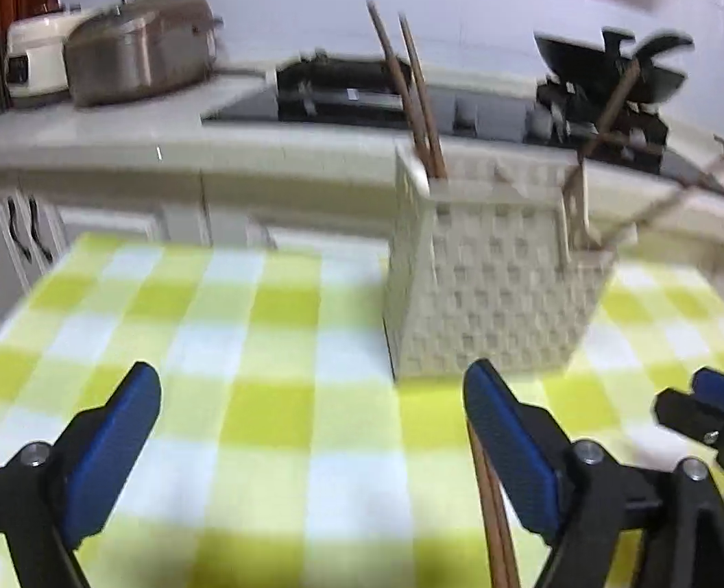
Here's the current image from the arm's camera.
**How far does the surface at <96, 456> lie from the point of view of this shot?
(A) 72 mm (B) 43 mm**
(A)

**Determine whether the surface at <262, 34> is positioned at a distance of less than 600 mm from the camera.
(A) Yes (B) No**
(B)

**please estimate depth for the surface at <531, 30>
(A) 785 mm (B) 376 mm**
(A)

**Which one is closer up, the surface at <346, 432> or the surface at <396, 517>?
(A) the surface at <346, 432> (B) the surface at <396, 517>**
(B)

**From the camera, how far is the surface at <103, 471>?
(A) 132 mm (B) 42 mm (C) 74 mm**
(C)

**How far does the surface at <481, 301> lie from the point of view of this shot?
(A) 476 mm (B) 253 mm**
(B)

